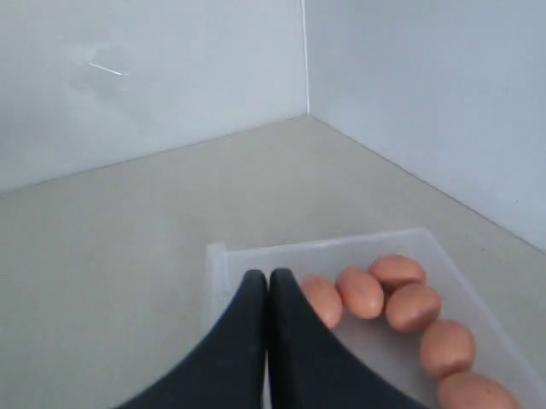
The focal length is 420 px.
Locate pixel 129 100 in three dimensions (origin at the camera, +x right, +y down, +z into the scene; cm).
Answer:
(-26.6, -16.4, 78.7)

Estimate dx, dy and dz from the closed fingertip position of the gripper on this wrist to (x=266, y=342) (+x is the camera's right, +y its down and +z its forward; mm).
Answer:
(-1, 5, -20)

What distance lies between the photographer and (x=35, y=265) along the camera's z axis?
0.581m

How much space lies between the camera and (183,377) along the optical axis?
2.67 inches

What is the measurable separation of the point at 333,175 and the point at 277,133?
0.229 m

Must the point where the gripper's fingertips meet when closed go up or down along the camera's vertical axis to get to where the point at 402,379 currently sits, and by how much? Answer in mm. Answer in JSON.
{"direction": "down", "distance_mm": 137}

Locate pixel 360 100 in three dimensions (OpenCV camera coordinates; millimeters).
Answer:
(159, -158, 756)

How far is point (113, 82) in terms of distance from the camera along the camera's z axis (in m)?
0.760

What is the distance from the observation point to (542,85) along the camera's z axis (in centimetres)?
44.0

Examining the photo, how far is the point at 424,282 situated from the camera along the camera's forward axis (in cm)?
41.9

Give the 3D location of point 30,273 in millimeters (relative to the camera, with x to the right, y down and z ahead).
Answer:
(-321, 115, 565)

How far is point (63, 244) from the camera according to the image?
61.9 cm

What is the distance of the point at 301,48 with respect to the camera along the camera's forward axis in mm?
875

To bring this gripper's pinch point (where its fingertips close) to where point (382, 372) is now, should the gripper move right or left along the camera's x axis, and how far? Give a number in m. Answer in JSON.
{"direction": "right", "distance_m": 0.100}

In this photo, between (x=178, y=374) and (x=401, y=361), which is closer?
(x=178, y=374)

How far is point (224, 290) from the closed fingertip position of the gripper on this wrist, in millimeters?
389

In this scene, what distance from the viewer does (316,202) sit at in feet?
2.096

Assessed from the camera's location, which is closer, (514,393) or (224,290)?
(514,393)

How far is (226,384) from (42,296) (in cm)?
54.5

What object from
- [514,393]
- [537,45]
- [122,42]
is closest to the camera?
[514,393]

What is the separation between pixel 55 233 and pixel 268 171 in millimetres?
353

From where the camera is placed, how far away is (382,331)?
1.379ft

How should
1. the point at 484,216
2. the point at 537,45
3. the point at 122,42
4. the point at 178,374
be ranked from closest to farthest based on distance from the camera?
the point at 178,374 → the point at 537,45 → the point at 484,216 → the point at 122,42

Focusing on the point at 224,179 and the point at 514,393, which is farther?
the point at 224,179

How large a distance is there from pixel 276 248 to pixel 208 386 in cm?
45.3

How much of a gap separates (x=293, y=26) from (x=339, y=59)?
0.136 metres

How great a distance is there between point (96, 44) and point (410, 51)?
0.508m
